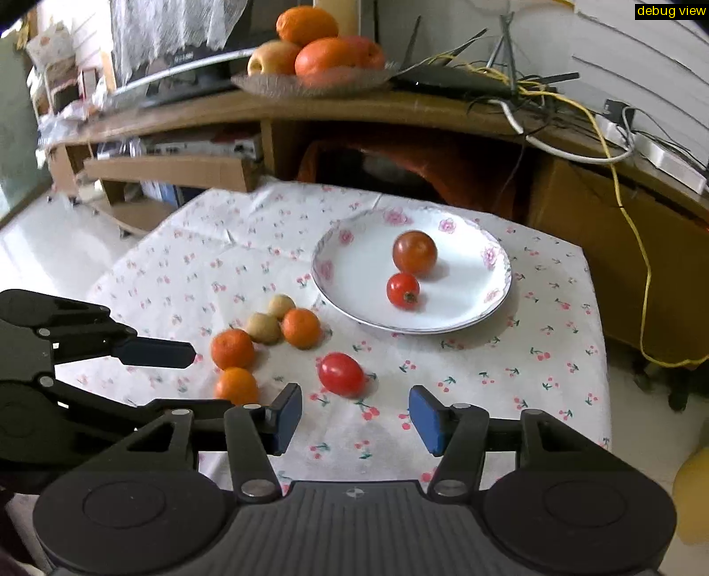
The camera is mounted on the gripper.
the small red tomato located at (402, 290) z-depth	275 mm
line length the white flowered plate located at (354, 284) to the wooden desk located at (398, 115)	221 mm
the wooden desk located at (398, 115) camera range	344 mm
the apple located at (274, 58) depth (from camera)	333 mm
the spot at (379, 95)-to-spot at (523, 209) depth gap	110 mm
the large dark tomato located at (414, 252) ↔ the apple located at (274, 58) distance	330 mm
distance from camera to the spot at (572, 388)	221 mm
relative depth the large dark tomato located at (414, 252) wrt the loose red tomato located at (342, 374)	65 mm
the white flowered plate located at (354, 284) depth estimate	307 mm
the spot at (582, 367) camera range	233 mm
